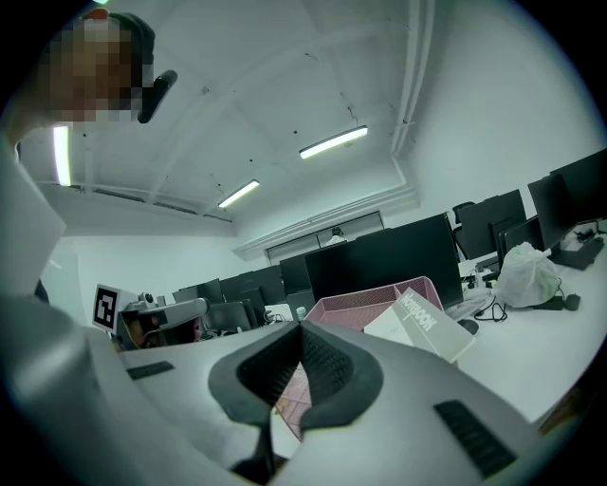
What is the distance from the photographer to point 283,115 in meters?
1.81

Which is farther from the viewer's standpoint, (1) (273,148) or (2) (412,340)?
(1) (273,148)

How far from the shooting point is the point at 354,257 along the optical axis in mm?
466

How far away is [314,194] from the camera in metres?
3.42

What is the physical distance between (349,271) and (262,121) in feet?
8.54

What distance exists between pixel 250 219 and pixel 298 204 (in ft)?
5.18

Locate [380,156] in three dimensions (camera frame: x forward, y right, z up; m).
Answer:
(2.813, 1.803, 2.091)

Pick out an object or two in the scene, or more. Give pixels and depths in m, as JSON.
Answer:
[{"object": "notebook", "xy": [421, 323], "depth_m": 0.148}, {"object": "organizer", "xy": [357, 305], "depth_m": 0.385}]

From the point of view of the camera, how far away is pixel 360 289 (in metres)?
0.45

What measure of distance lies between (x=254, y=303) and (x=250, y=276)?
22.4 centimetres

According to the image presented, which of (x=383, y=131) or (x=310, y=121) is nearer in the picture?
(x=310, y=121)

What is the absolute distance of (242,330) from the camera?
907 millimetres

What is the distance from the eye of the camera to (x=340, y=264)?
482mm

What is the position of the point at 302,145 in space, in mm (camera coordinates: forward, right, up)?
(2555, -43, 2010)

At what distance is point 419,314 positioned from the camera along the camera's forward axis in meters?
0.17

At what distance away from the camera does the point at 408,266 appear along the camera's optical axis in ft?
1.31

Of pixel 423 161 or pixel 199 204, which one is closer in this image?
pixel 423 161

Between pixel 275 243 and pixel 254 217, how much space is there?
39.18 inches
